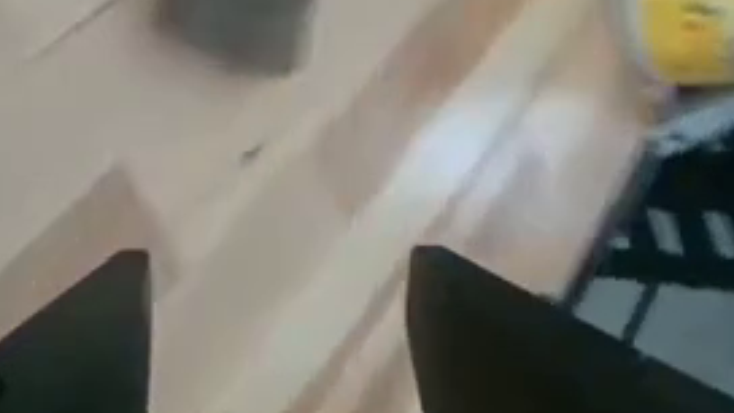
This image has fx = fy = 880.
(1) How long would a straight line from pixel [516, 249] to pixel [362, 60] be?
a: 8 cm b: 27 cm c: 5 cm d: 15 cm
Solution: d
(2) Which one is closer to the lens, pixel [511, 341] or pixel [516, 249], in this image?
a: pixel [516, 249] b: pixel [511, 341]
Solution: b
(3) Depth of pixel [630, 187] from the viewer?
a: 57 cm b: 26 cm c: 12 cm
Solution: a
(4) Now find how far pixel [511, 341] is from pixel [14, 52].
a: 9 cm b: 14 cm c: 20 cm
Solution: c
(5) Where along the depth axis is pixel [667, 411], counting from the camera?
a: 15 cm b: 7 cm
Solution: b
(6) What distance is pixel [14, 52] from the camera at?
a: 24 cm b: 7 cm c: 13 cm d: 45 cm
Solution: a
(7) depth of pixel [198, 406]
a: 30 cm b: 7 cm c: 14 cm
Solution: a
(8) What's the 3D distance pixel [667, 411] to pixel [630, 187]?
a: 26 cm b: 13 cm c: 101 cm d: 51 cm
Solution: d
